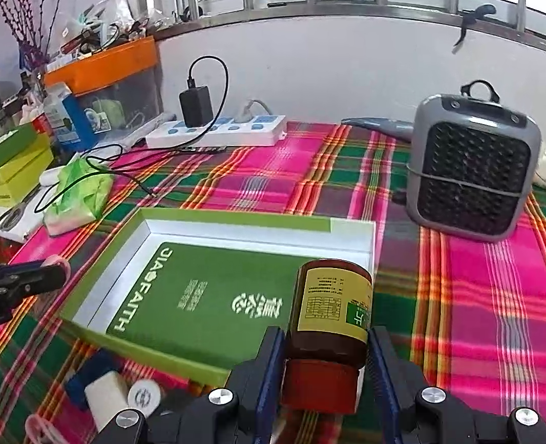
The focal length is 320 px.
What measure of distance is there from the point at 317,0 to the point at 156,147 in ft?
1.41

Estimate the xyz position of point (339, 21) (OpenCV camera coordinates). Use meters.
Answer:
(0.112, -0.398, 0.519)

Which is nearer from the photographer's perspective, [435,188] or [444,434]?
[444,434]

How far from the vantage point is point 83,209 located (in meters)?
0.36

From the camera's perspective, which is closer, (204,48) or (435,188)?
(435,188)

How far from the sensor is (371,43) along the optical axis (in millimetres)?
523

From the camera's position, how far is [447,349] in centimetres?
18.2

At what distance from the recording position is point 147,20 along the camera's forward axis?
1.918 ft

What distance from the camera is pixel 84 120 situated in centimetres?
62.3

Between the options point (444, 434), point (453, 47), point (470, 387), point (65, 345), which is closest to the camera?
point (444, 434)

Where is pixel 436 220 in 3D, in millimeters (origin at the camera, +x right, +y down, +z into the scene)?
(150, -4, 264)

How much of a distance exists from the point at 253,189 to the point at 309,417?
26.1 centimetres

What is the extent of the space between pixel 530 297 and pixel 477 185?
11.1 centimetres

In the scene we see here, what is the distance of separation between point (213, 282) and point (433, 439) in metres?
0.23

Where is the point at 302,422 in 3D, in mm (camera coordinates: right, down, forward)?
(15, 121, 163)

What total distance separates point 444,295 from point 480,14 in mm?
546

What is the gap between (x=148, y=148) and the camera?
550mm

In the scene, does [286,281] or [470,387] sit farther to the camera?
[286,281]

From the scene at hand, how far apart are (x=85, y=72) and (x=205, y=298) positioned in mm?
601

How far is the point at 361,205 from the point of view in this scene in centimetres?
32.1

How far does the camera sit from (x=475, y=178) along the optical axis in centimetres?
22.4

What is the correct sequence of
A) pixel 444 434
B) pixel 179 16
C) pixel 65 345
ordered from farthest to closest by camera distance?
pixel 179 16 > pixel 65 345 > pixel 444 434

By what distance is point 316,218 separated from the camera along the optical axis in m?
0.26
